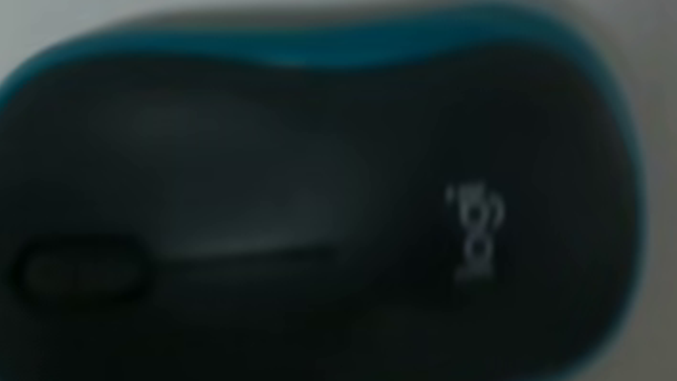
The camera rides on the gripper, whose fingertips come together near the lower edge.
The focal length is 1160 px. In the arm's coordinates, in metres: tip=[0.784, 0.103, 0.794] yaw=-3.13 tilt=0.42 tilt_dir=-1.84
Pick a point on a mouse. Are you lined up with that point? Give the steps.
Mouse: at (253, 234)
Going straight down, the gripper lands at: (174, 288)
Gap right in the image ≈ 0.012 m
Gap up in the image ≈ 0.008 m
Image right, in the arm's axes = (cos(yaw), sin(yaw)) = (cos(-3.13), sin(-3.13)) = (-1.000, -0.012)
Image up, in the arm's axes = (-sin(yaw), cos(yaw)) = (0.012, -1.000)
Move = gap right * image right + gap up * image up = 0.012 * (-1.000, -0.012) + 0.008 * (0.012, -1.000) = (-0.012, -0.008) m
New position = tip + move = (0.784, 0.103) + (-0.012, -0.008) = (0.772, 0.095) m
Length of the move = sqrt((-0.012)^2 + (-0.008)^2) = 0.014 m
Lined up (within 0.02 m)? 0.014 < 0.02, so yes
